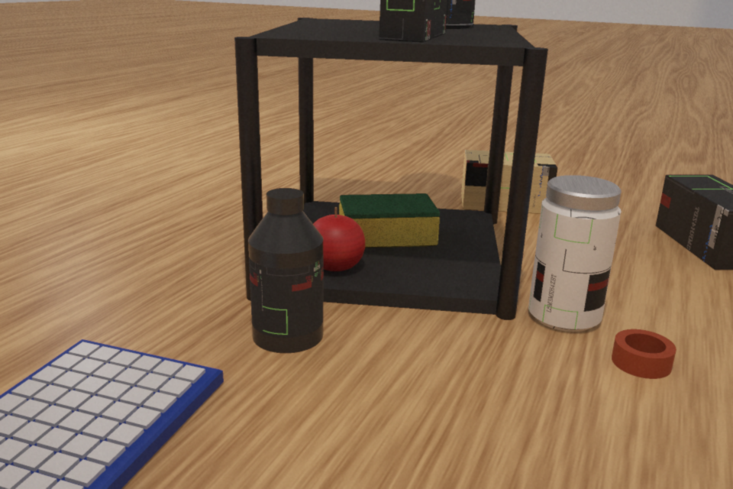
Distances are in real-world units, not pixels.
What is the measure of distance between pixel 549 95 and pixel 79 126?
1.166 m

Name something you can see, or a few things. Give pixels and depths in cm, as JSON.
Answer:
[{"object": "jar", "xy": [574, 252], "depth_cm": 57.7}, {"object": "bottle", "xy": [286, 276], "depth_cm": 53.8}]

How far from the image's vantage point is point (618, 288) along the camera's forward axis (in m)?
0.698

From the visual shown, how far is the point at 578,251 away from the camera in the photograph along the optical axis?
576 mm

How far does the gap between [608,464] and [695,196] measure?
17.72 inches

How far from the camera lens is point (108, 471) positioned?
1.338ft

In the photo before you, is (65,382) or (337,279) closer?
(65,382)

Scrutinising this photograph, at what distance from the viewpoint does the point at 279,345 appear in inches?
22.12

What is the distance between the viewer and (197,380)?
49.9 cm

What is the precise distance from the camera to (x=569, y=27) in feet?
13.477

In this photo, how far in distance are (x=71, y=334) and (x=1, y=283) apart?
0.471 feet

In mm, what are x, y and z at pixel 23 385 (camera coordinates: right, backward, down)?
(-245, -483, 101)

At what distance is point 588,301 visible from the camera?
594mm

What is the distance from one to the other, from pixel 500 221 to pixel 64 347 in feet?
1.776

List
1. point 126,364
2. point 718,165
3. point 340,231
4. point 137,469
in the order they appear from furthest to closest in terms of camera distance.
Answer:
point 718,165, point 340,231, point 126,364, point 137,469

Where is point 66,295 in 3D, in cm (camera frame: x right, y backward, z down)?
(-28.9, -65.3, 4.9)

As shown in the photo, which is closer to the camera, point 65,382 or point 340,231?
point 65,382

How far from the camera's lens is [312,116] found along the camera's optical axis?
84.6 centimetres
